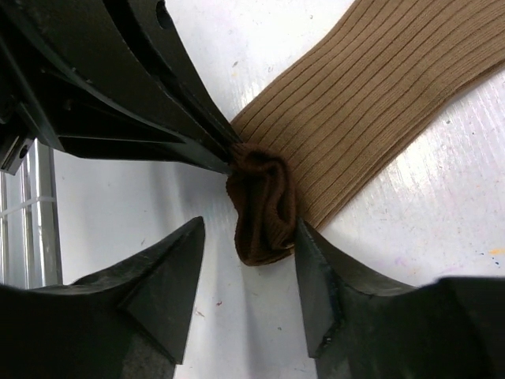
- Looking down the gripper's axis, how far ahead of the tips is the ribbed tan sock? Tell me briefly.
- Close to 5.0 cm.
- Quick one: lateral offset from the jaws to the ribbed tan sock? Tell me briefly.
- Roughly 5.0 cm right for the ribbed tan sock.
